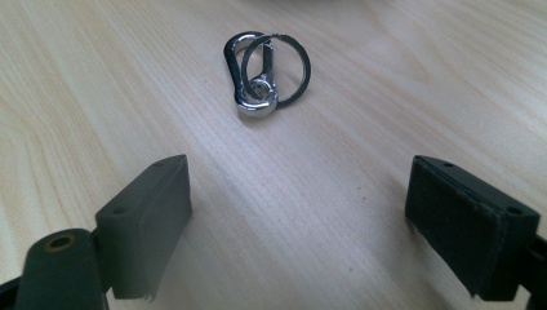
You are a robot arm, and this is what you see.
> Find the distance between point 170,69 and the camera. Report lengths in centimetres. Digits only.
13.3
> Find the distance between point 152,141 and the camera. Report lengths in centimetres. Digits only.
11.6
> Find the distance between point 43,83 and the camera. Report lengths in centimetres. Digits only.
12.9
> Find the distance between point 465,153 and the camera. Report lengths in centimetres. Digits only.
11.4
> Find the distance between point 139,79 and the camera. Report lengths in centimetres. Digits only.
13.0
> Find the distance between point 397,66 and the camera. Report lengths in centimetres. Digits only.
13.5
